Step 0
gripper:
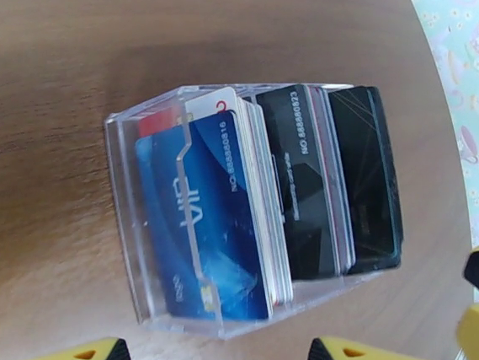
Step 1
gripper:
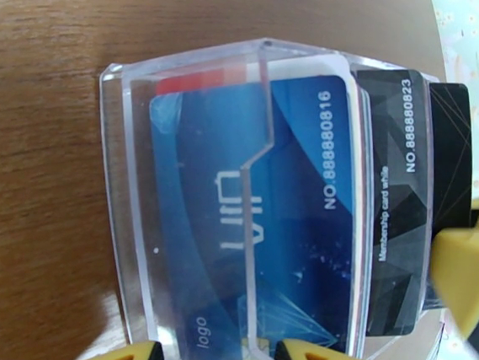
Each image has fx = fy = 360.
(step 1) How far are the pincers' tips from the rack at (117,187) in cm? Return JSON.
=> {"value_cm": 5.6}
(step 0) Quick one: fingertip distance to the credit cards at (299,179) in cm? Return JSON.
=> {"value_cm": 7.8}
